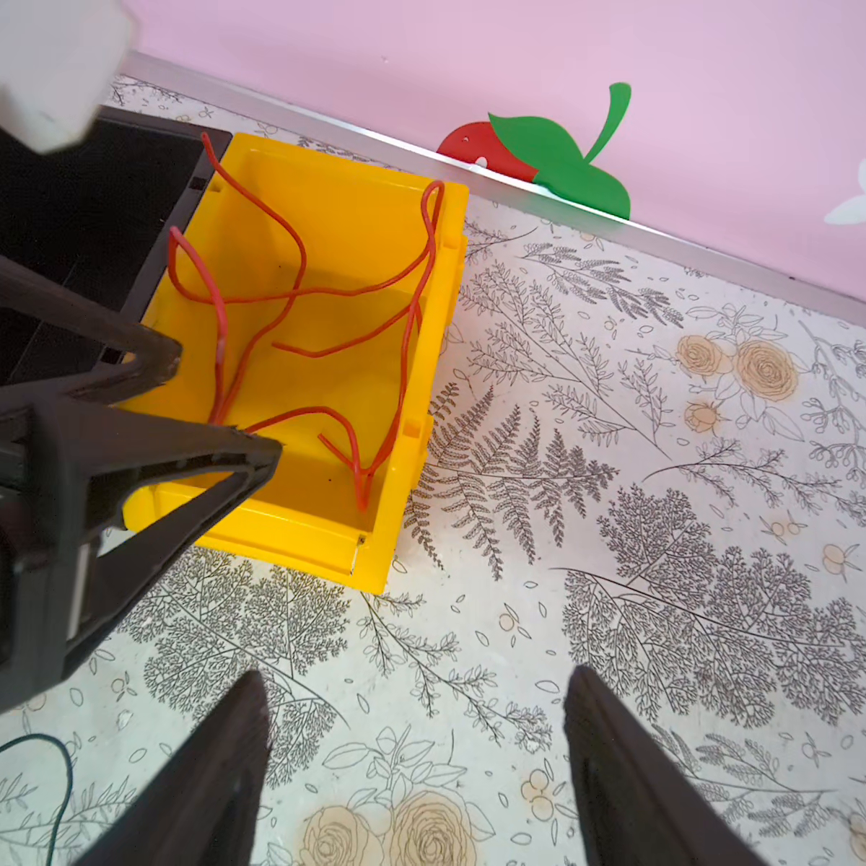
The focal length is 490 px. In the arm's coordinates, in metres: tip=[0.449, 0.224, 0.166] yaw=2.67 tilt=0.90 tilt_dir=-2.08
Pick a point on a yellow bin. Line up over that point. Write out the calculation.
Yellow bin: at (351, 206)
Going straight down, the gripper lands at: (398, 676)
Error right in the image ≈ -0.029 m
Error up in the image ≈ 0.204 m
Image right, in the arm's axes = (cos(yaw), sin(yaw)) = (cos(2.67), sin(2.67)) = (-0.891, 0.454)
Image up, in the arm's axes = (-sin(yaw), cos(yaw)) = (-0.454, -0.891)
Move = error right × image right + error up × image up = -0.029 × (-0.891, 0.454) + 0.204 × (-0.454, -0.891) = (-0.067, -0.195) m
New position = tip + move = (0.449, 0.224) + (-0.067, -0.195) = (0.382, 0.029) m
Distance to move = √((-0.067)² + (-0.195)²) = 0.206 m
Lined up already (within 0.02 m)? 0.206 ≥ 0.02, so no
